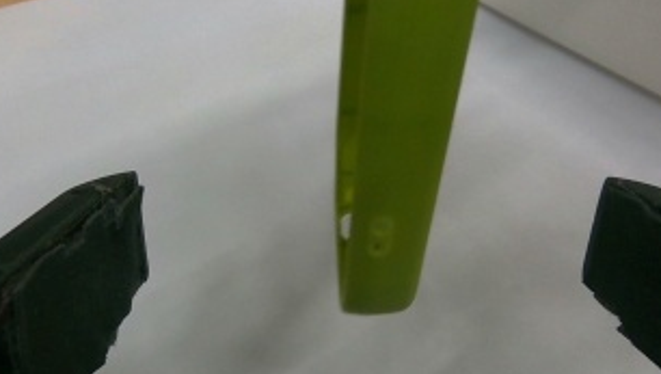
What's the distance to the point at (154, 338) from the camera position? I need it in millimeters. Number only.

164

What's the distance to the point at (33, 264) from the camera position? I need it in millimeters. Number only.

62

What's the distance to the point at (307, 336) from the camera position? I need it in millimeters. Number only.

167

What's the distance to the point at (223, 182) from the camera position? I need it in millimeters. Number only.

213

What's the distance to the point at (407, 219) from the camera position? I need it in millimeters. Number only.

80

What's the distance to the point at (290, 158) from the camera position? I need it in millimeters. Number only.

225

